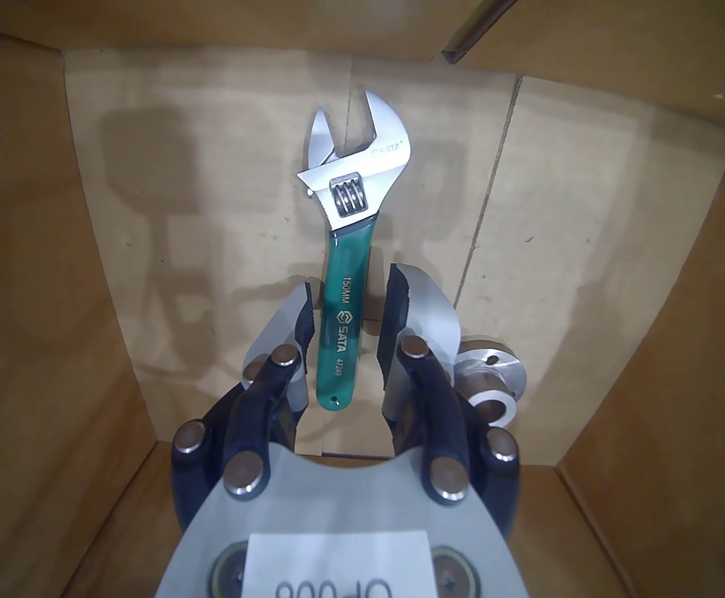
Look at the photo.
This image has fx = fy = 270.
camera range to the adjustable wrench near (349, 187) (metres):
0.108
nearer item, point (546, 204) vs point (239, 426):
point (239, 426)
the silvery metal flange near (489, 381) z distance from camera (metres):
0.140
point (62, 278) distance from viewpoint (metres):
0.107
